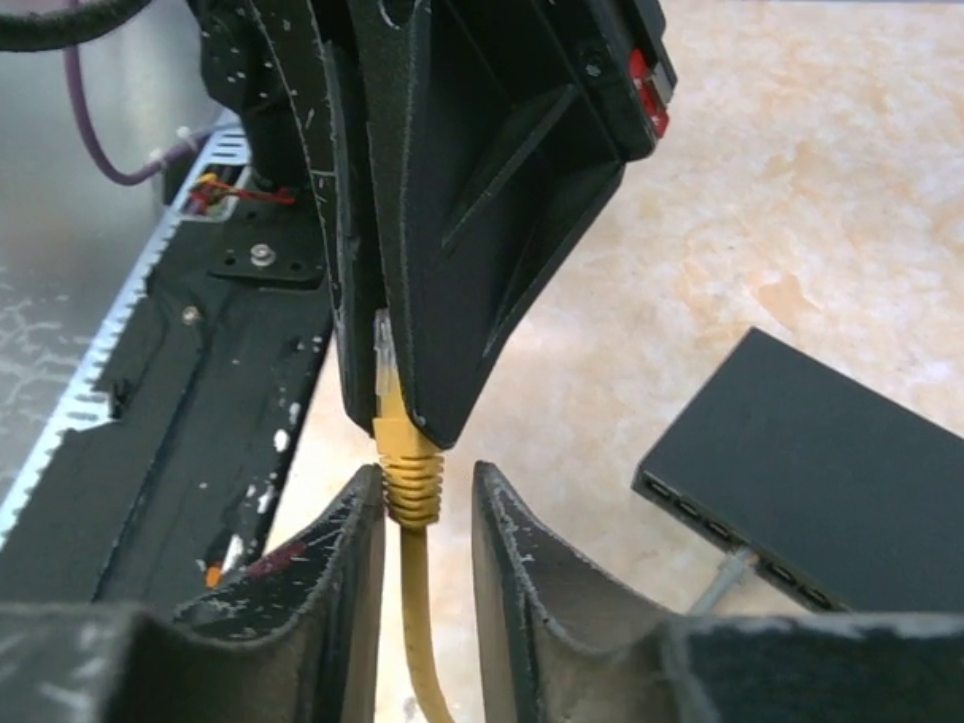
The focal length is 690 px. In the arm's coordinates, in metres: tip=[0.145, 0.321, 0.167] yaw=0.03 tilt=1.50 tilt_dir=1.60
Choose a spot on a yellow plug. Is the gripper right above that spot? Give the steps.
Yellow plug: at (408, 456)
Where the gripper would land: (431, 480)
Error right in the image ≈ -0.004 m
Error up in the image ≈ -0.003 m
Image right, in the arm's axes = (cos(yaw), sin(yaw)) = (cos(0.03), sin(0.03)) = (1.000, 0.030)
Image up, in the arm's axes = (-sin(yaw), cos(yaw)) = (-0.030, 1.000)
Move = error right × image right + error up × image up = -0.004 × (1.000, 0.030) + (-0.003) × (-0.030, 1.000) = (-0.004, -0.003) m
New position = tip + move = (0.145, 0.321) + (-0.004, -0.003) = (0.141, 0.318) m
Distance to move = √((-0.004)² + (-0.003)²) = 0.005 m
Lined up (within 0.02 m)? 0.005 < 0.02, so yes
